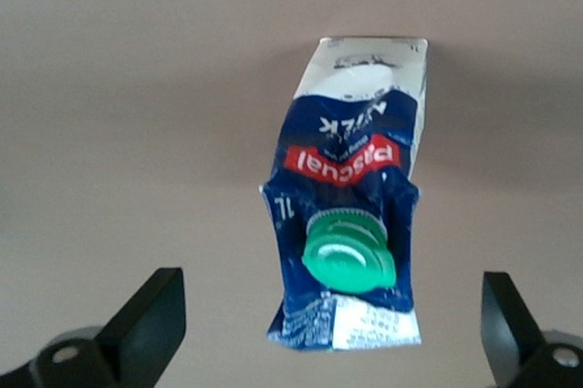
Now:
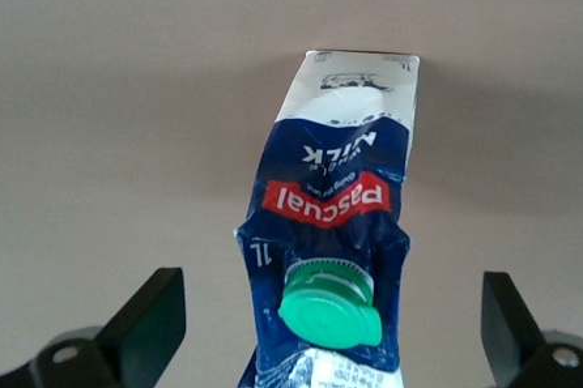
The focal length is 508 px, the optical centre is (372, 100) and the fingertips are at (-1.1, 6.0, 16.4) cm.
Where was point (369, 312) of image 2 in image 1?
[384, 256]
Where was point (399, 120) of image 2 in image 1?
[407, 92]
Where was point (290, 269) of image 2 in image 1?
[311, 221]
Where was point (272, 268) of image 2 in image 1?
[295, 221]
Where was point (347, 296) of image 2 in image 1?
[363, 241]
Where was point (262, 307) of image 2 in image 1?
[287, 256]
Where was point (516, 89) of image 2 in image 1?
[522, 70]
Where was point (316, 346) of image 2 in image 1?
[337, 292]
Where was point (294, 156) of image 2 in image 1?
[312, 126]
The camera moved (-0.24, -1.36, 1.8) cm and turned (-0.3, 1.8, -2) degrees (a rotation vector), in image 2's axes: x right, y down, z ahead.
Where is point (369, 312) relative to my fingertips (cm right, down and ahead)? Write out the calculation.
In image 1: (384, 256)
Lens distortion: small
Without the rotation = (384, 256) rotated by (0.3, -1.8, 2) degrees = (363, 253)
Shift in y = 253 − 312 = -59 px
Pixels from centre = 253 − 100 = 153 px
Depth = (focal length × move down − pixels from centre × move ahead) ÷ shift = (508 × (-1.36) − 153 × 1.8) ÷ (-59) = (-690.88 − 275.4) ÷ (-59) = -966.28 ÷ (-59) = 16.4 cm
Right of the camera = (x − centre x) × depth ÷ focal length = (369 − 372) × 16.4 ÷ 508 = -0.1 cm
Down from the camera = (y − centre y) × depth ÷ focal length = (312 − 100) × 16.4 ÷ 508 = 6.8 cm
From the fingertips = (right, down, depth) − fingertips = (-0.1, 6.8, 16.4) − (-1.1, 6.0, 16.4) = (1.0, 0.8, 0.0) cm
Between the fingers? yes
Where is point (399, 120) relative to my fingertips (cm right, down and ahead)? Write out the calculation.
In image 1: (407, 92)
Lens distortion: small
Without the rotation = (407, 92) rotated by (0.3, -1.8, 2) degrees = (391, 90)
Shift in y = 90 − 120 = -30 px
Pixels from centre = 90 − 100 = -10 px
Depth = (focal length × move down − pixels from centre × move ahead) ÷ shift = (508 × (-1.36) − (-10) × 1.8) ÷ (-30) = (-690.88 − (-18)) ÷ (-30) = -672.88 ÷ (-30) = 22.4 cm
Right of the camera = (x − centre x) × depth ÷ focal length = (399 − 372) × 22.4 ÷ 508 = 1.2 cm
Down from the camera = (y − centre y) × depth ÷ focal length = (120 − 100) × 22.4 ÷ 508 = 0.9 cm
From the fingertips = (right, down, depth) − fingertips = (1.2, 0.9, 22.4) − (-1.1, 6.0, 16.4) = (2.3, -5.1, 6.0) cm
Between the fingers? no
